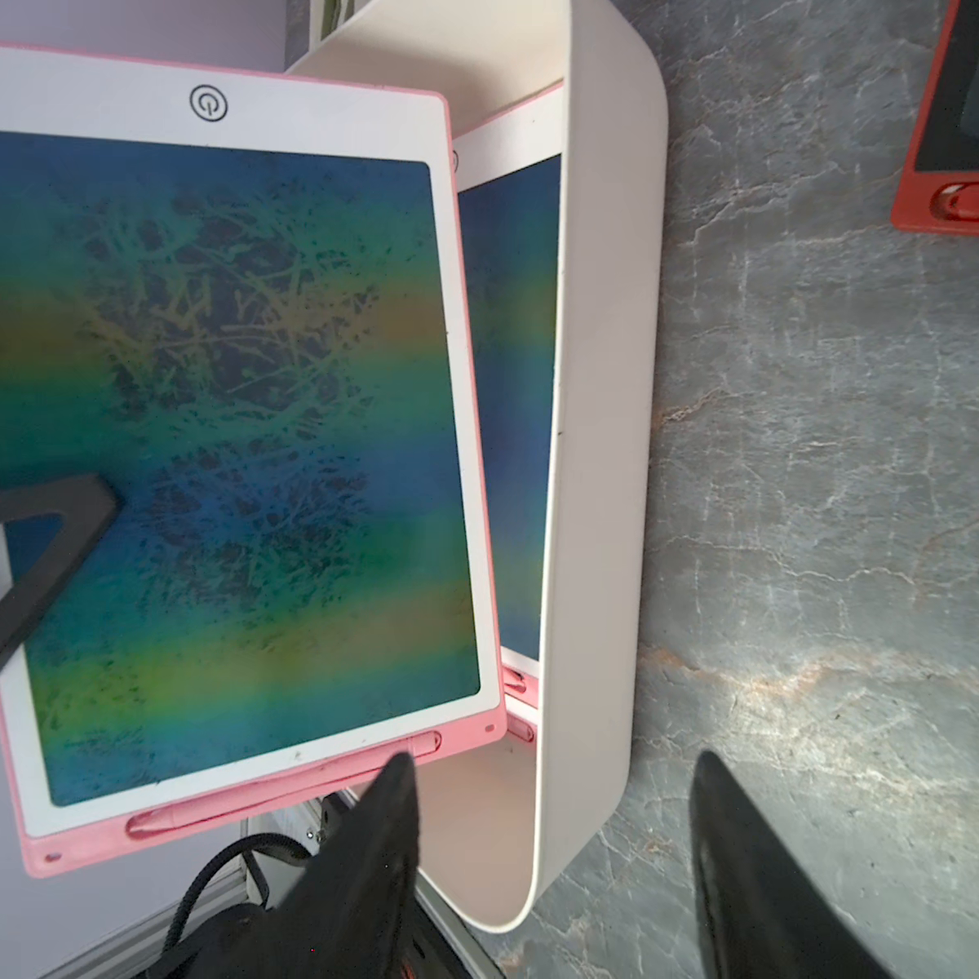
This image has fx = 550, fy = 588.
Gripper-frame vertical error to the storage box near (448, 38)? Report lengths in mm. up by 141
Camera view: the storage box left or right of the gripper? left
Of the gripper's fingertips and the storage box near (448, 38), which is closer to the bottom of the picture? the gripper's fingertips
